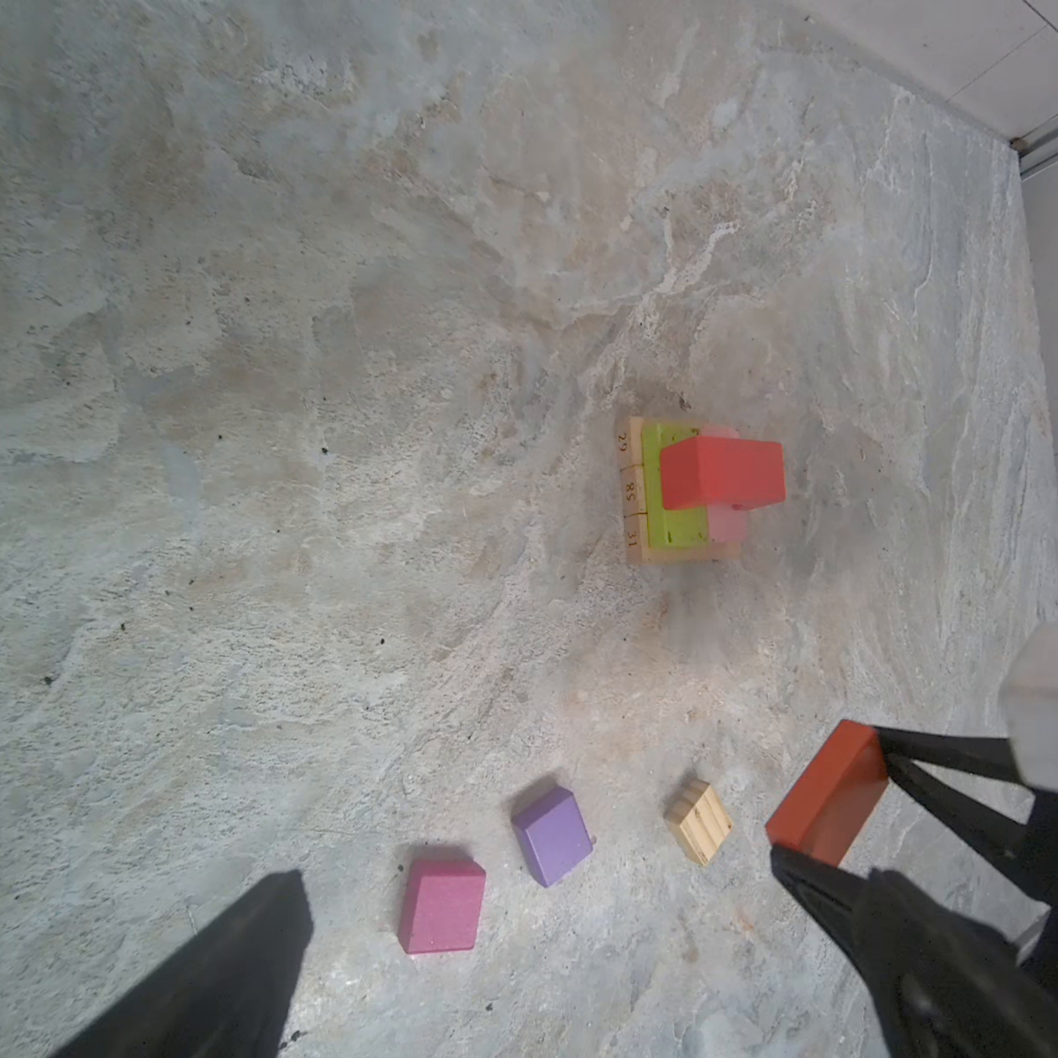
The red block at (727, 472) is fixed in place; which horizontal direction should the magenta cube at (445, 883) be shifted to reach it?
Right.

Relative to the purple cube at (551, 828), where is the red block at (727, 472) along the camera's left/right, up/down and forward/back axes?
8.6 cm to the right, 15.8 cm up, 1.1 cm forward.

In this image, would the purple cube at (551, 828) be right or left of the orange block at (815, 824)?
Left.

